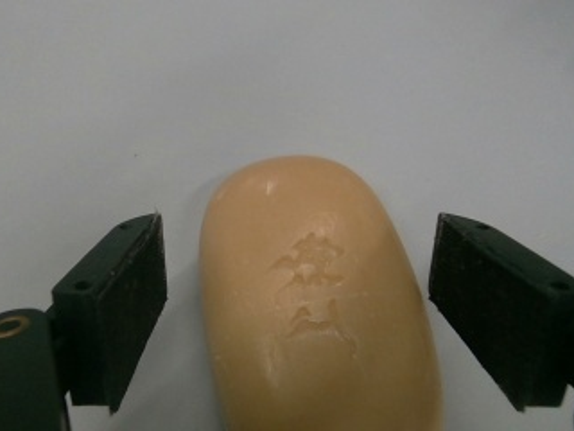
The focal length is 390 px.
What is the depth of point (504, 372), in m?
0.07
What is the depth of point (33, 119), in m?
0.15
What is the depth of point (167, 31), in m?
0.17
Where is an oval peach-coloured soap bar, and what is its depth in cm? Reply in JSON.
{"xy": [318, 329], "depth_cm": 9.3}
